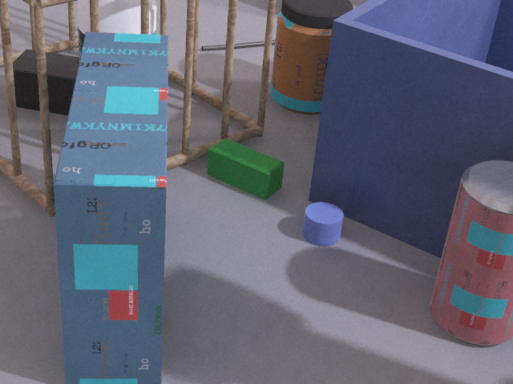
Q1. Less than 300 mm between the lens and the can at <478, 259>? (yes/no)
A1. no

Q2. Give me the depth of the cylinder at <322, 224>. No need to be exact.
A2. 697 mm

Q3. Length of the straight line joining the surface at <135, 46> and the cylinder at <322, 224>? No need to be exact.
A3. 205 mm

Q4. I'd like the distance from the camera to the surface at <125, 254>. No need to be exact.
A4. 502 mm

